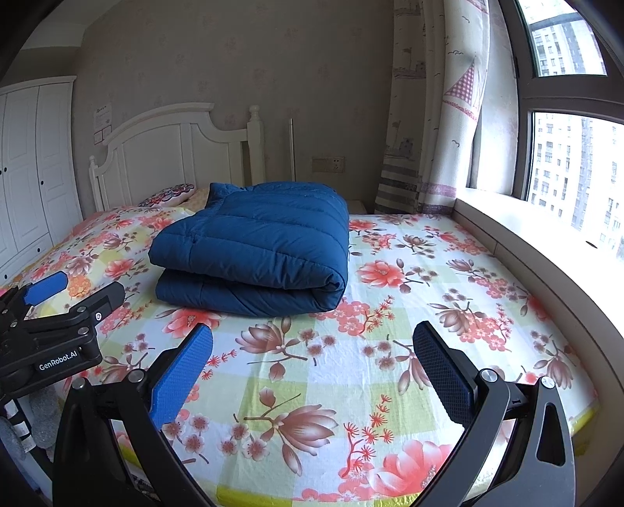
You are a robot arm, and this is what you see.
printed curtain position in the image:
(x=433, y=117)
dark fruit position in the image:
not in frame
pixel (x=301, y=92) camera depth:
1.033m
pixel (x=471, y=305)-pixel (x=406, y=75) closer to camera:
pixel (x=471, y=305)
